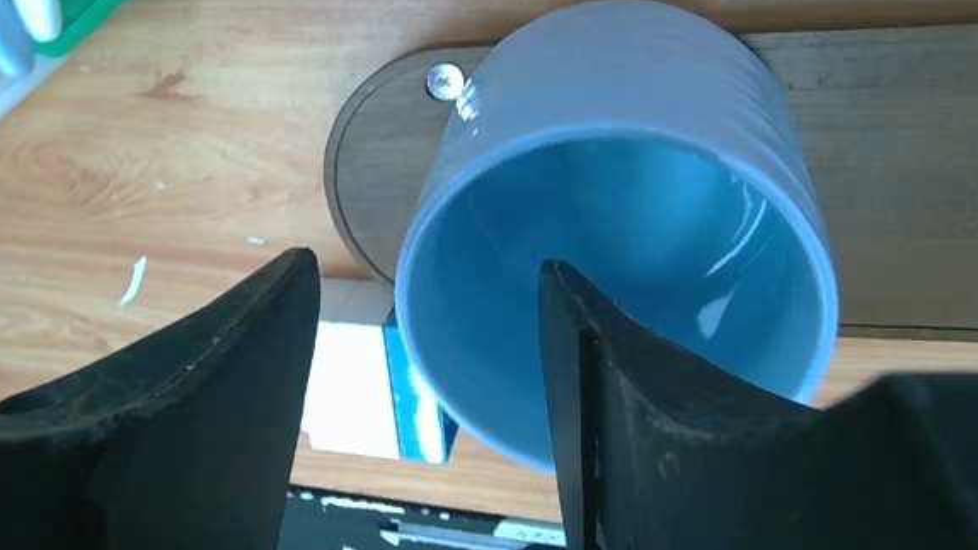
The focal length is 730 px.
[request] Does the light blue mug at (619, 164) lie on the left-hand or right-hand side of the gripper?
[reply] From what I can see, right.
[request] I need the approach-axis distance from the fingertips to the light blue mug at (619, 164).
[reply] About 68 millimetres along the axis.
